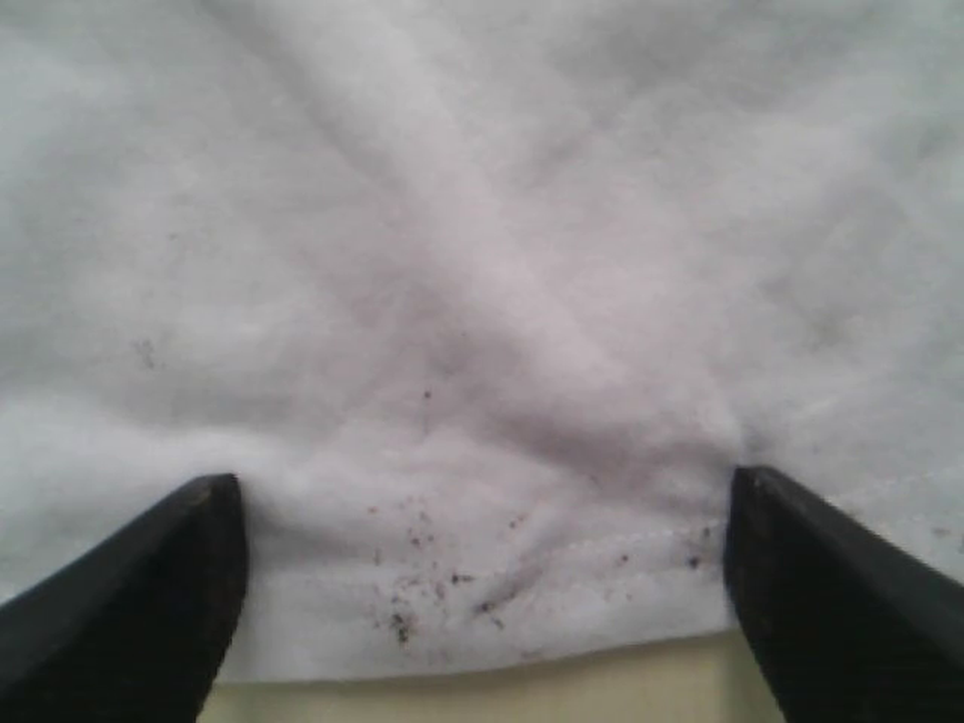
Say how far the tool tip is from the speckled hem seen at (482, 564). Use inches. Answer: 0.3 in.
